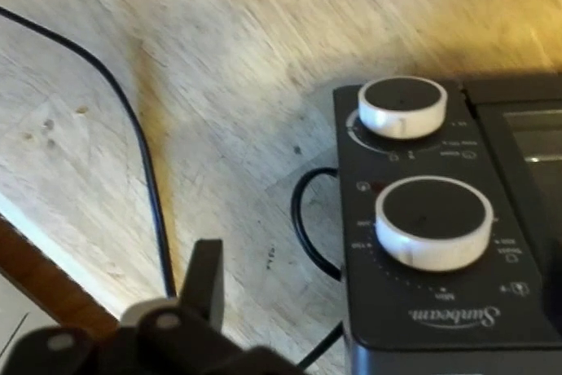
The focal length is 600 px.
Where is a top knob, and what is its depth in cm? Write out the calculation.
Location: (405, 99)
Edge pixels: (358, 108), (445, 108)
Span in pixels = 445 - 358 = 87 px
True span ≈ 4.1 cm
Depth = focal length * true span / span in pixels = 600 * 4.1 / 87 = 28.3 cm
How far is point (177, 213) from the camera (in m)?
0.422
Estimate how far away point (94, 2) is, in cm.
35.2
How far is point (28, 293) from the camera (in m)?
1.619
